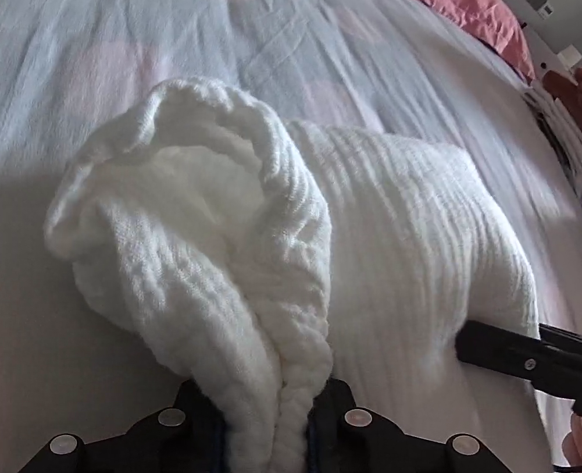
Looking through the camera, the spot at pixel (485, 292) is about 14.3 cm away.
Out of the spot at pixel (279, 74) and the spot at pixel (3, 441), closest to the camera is the spot at pixel (3, 441).
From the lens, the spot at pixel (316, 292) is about 9.1 cm away.
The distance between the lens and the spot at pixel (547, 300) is 26.8 cm.
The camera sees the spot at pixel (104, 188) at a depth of 9.0 cm.
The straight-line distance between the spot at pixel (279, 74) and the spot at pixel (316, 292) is 18.6 cm.
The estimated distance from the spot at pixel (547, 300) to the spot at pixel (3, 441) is 38.9 cm.
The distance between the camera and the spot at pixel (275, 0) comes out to 29.2 cm.
